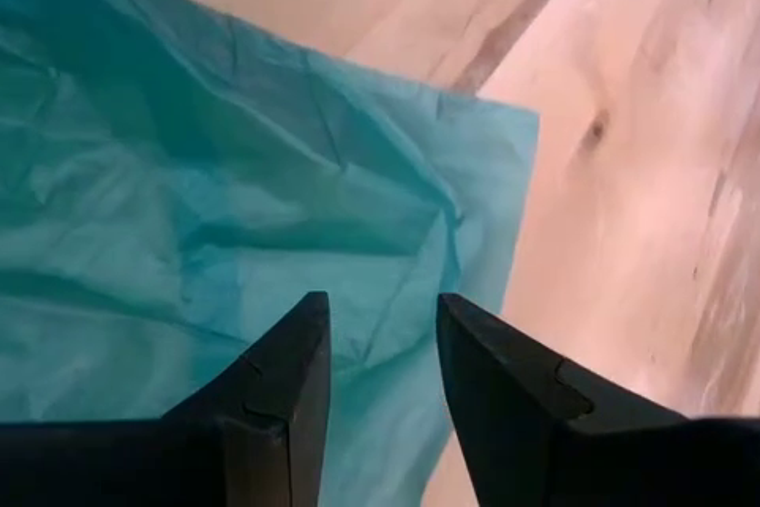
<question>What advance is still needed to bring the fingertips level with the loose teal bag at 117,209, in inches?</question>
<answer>Still 1.1 inches.</answer>
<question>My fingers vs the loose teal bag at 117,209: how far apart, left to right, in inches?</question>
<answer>Approximately 2.7 inches to the left.</answer>
